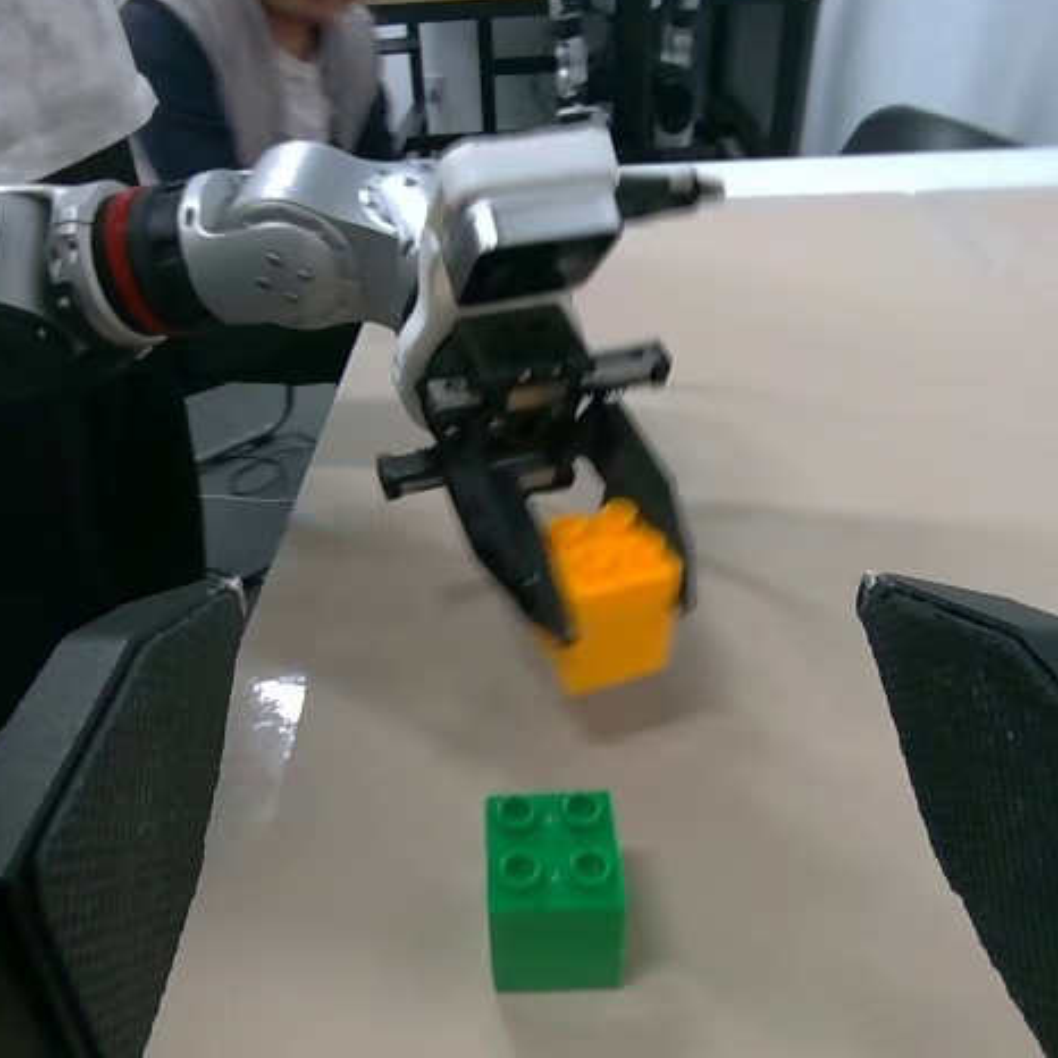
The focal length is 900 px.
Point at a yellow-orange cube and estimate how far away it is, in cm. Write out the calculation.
Position in the image: (618, 571)
Edge pixels: (609, 683), (617, 499)
Size in pixels = sqrt((617 - 609)**2 + (683 - 499)**2) = 184 px
Physical size ~ 5.6 cm
Distance = focal length * physical size / size in pixels = 900 * 5.6 / 184 = 27.4 cm
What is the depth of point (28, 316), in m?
0.331
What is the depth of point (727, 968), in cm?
21.1
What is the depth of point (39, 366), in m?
0.353
